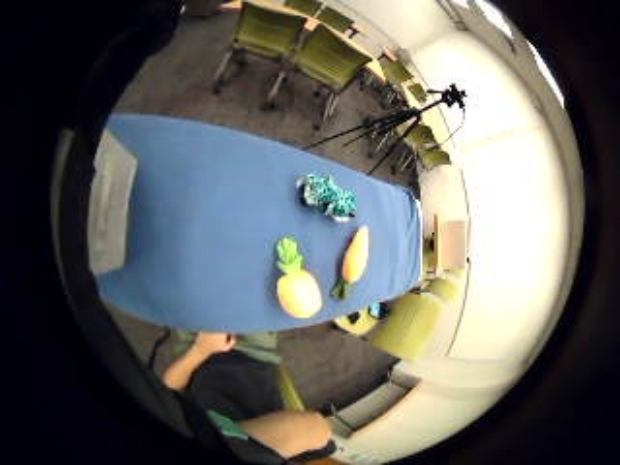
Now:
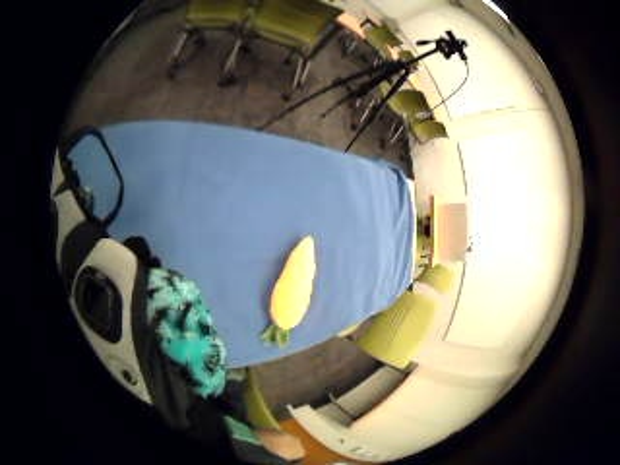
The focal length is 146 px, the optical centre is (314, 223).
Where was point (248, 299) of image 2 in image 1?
[337, 256]
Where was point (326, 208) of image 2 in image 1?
[372, 213]
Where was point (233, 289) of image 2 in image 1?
[332, 248]
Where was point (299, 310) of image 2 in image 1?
[363, 263]
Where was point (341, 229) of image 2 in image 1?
[378, 226]
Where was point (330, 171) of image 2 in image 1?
[373, 194]
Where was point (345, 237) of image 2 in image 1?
[380, 231]
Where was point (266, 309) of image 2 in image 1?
[344, 264]
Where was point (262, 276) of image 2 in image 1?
[345, 243]
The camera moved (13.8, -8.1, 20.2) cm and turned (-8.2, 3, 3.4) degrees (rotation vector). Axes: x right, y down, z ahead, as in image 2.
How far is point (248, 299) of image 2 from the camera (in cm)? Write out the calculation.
In image 1: (337, 256)
Lens distortion: too large to triangulate
Depth by eye ~ 18.4 cm
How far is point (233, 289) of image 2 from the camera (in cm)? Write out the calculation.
In image 1: (332, 248)
Lens distortion: too large to triangulate
Depth by eye ~ 17.1 cm
